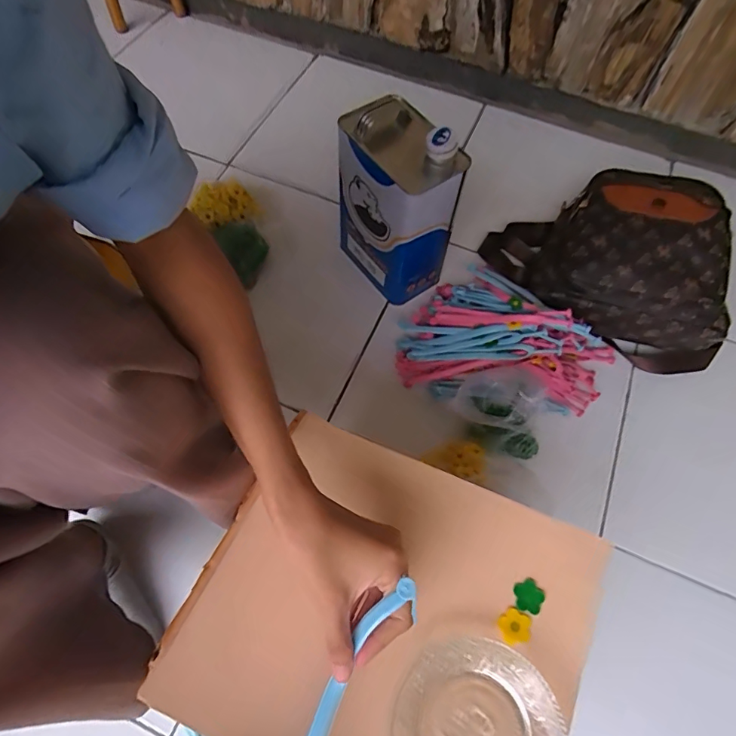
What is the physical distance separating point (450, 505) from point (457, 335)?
0.336 meters

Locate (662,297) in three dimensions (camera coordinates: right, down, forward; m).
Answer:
(0.389, -0.093, 0.620)

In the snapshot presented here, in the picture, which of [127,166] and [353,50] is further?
[353,50]

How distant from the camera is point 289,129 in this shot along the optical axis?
1.142 m

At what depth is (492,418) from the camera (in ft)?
1.917

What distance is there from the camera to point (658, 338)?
674mm

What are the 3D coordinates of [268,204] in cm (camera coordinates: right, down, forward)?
(-18.8, -31.0, 89.1)

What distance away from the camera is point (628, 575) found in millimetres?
604

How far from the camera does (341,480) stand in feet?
1.335

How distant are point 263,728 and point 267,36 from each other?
3.944 ft

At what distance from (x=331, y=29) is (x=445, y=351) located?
757 mm

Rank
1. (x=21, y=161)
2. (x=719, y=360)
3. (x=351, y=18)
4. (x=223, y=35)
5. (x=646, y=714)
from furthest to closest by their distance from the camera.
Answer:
(x=223, y=35)
(x=351, y=18)
(x=719, y=360)
(x=646, y=714)
(x=21, y=161)

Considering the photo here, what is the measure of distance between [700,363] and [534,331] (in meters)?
0.284

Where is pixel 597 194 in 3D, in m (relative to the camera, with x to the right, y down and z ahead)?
(0.337, -0.255, 0.688)

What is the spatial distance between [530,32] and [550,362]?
0.609 meters

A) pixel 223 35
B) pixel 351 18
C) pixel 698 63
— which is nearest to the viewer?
pixel 698 63

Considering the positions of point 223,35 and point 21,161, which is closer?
point 21,161

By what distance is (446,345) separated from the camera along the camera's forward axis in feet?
2.255

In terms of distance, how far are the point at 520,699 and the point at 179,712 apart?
9.25 inches

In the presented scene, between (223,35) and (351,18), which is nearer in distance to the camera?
(351,18)

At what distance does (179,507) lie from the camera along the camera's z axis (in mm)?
591

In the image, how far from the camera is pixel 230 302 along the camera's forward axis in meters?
0.321

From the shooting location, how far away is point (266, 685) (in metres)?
0.342
